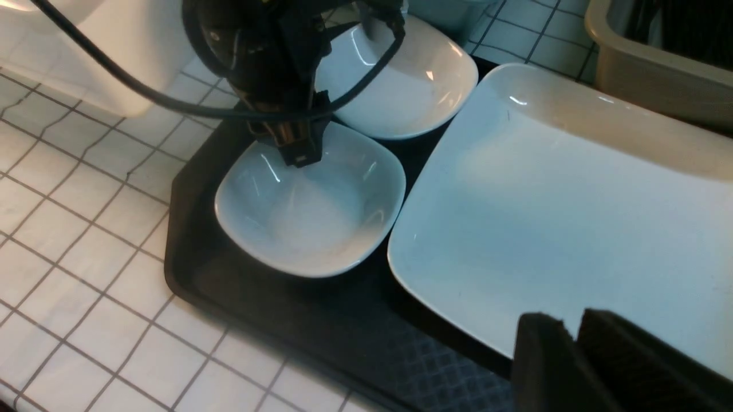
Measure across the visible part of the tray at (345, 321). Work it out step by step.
True span ≈ 10.5 cm
Edges: (292, 355), (386, 241)
Span in the image = √((386 − 292)² + (355 − 241)²) = 148 px
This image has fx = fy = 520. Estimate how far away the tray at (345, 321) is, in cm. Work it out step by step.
Depth = focal length × true span / span in the image = 520 × 10.5 / 148 = 36.9 cm
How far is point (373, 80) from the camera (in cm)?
46.0
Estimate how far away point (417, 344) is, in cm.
35.3
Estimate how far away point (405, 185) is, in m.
0.413
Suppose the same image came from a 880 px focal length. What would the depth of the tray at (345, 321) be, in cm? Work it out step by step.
Depth = focal length × true span / span in the image = 880 × 10.5 / 148 = 62.4 cm
